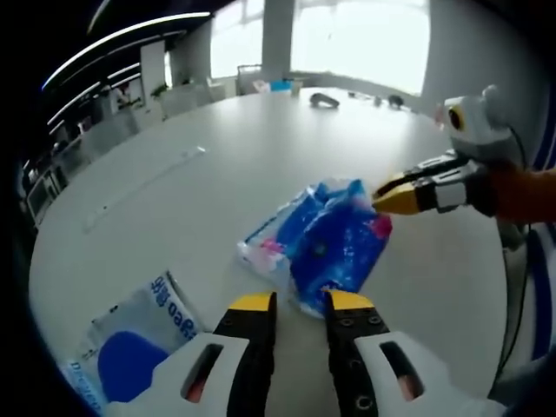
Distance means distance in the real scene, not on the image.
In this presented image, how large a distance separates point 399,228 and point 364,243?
65mm

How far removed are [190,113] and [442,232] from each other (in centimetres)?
93.1

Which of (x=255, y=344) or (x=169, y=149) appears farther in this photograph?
(x=169, y=149)

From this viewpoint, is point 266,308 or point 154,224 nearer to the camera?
point 266,308

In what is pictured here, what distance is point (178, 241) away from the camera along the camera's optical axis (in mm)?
170

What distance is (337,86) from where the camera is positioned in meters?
1.804

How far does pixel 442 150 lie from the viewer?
0.441 metres

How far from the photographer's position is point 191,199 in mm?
220

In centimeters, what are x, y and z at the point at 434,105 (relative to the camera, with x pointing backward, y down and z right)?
(-123.2, -111.3, 142.9)

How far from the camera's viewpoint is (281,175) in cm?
26.2

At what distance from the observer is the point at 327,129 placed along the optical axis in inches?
16.78

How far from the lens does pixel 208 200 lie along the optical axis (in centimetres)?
21.9

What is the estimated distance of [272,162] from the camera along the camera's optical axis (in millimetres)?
287

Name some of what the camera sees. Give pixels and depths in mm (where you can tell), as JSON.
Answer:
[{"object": "blue tissue pack", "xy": [334, 252], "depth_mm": 156}, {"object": "clear bag", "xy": [143, 334]}, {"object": "white table", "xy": [200, 200], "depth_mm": 218}]

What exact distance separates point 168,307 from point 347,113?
724 millimetres

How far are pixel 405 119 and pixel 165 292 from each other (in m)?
1.012

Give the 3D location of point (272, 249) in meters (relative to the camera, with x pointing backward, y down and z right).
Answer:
(-0.154, 0.030, -0.019)

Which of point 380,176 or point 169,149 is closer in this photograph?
point 380,176
